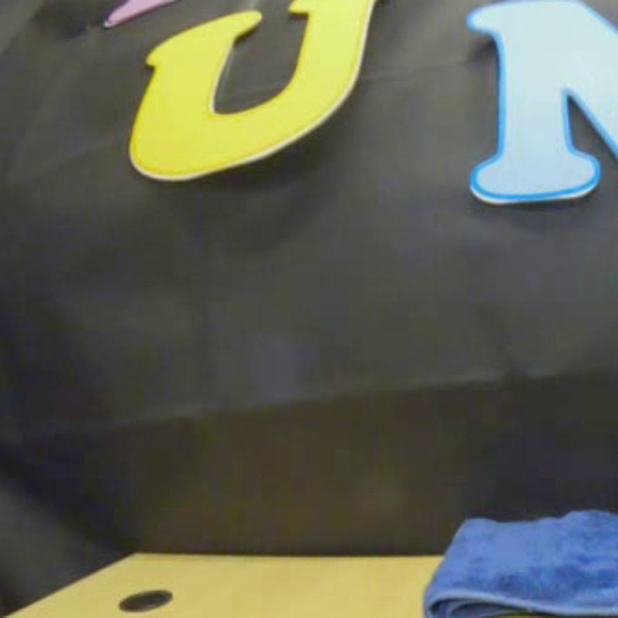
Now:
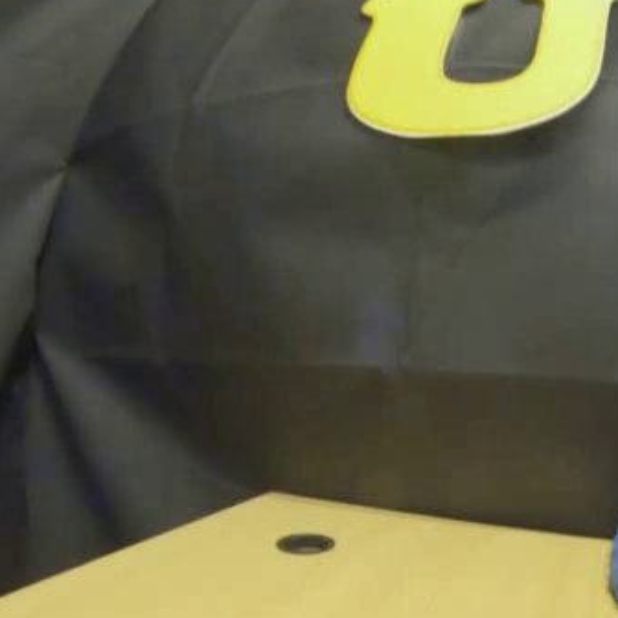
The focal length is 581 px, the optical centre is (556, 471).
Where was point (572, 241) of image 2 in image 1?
[348, 250]
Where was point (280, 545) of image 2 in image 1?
[123, 605]
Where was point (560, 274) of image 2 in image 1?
[340, 287]
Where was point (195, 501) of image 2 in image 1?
[69, 571]
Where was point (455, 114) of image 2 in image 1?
[224, 147]
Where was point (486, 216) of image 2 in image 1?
[264, 242]
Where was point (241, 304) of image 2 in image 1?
[69, 373]
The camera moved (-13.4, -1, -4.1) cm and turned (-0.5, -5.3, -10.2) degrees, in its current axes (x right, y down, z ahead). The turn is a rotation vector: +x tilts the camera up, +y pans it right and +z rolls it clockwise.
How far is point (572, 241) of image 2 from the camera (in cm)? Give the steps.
Match in image 1: (348, 250)
Lens distortion: too large to triangulate
Estimated depth ≈ 59.3 cm
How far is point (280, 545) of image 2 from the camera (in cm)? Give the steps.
Match in image 1: (123, 605)
Lens distortion: too large to triangulate
Estimated depth ≈ 54.4 cm
